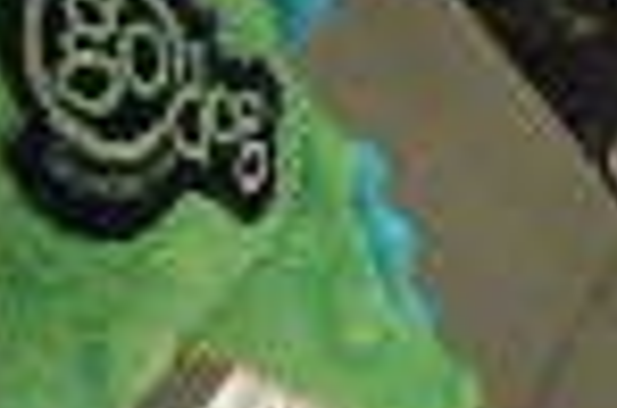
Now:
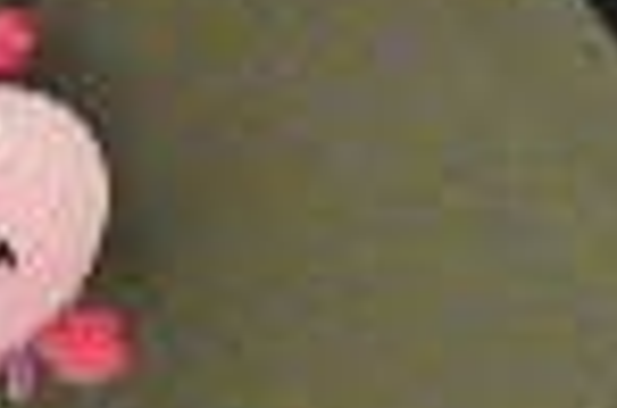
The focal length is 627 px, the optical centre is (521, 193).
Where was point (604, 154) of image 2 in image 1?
[508, 167]
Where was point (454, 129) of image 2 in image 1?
[370, 140]
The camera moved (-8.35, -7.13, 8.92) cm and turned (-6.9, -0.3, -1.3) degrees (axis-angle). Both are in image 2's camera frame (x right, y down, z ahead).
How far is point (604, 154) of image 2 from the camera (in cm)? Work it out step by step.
Match in image 1: (508, 167)
Lens distortion: small
Corrected for the turn = (508, 167) rotated by (6.9, 0.3, 1.3) degrees = (513, 90)
Shift in x = 513 - 604 = -91 px
Pixels from centre = 513 - 521 = -8 px
Depth = (focal length * move right - pixels from centre * move ahead) / shift = (627 * (-8.35) - (-8) * 8.92) / (-91) = (-5235.45 - (-71.36)) / (-91) = -5164.09 / (-91) = 56.7 cm
